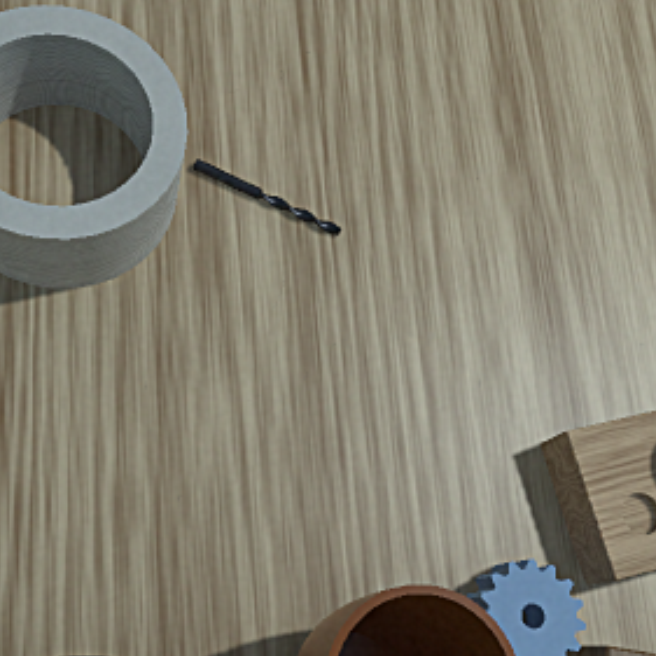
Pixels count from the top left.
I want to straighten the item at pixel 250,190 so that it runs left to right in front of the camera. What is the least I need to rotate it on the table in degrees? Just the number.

22

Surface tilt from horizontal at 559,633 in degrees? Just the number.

0

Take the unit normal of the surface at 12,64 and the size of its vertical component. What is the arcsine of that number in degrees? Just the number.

0

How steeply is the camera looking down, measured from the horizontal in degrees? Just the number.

65

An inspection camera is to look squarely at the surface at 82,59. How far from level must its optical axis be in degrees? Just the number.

0

